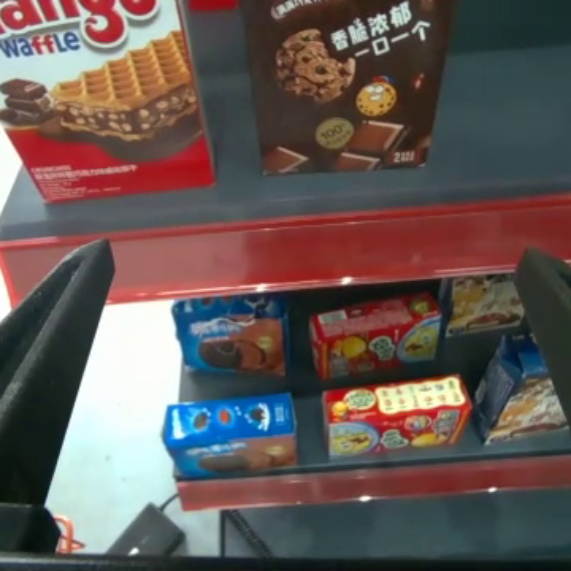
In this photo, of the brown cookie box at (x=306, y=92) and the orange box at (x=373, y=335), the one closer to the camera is the brown cookie box.
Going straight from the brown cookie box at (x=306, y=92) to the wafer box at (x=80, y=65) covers 101 mm.
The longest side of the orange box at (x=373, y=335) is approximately 152 mm.
